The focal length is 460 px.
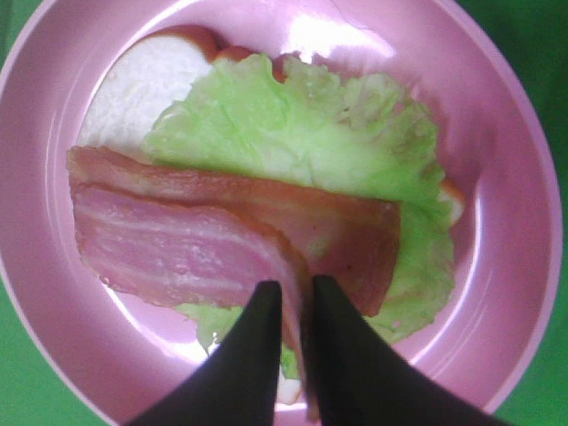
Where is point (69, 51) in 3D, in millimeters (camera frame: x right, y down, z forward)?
(-81, -61, 174)

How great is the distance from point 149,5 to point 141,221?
0.266 feet

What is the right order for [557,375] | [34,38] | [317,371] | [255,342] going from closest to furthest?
[255,342] < [317,371] < [34,38] < [557,375]

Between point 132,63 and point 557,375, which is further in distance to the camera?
point 557,375

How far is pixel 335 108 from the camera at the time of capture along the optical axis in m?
0.147

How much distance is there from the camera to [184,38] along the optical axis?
0.157m

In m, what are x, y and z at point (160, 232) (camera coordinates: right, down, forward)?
(-0.041, 0.007, 0.154)

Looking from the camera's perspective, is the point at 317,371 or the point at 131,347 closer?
the point at 317,371

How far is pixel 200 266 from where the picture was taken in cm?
15.3

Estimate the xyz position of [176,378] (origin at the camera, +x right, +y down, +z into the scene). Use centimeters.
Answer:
(-5.0, 7.6, 21.6)

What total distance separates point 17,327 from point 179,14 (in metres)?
0.184

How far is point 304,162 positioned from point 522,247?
0.249 ft

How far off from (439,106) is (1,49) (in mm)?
187

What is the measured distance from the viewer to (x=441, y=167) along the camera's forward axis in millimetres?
146

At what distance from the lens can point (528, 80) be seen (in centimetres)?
15.6

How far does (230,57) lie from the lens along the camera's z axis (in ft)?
0.502

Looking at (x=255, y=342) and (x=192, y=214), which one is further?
(x=192, y=214)

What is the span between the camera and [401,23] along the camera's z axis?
0.473 feet

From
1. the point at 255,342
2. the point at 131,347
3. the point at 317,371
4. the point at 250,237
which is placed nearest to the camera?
the point at 255,342

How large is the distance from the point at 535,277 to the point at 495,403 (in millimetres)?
46

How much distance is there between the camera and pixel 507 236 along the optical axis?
0.154 metres

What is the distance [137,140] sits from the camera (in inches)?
6.75

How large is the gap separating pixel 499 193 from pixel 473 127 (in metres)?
0.023
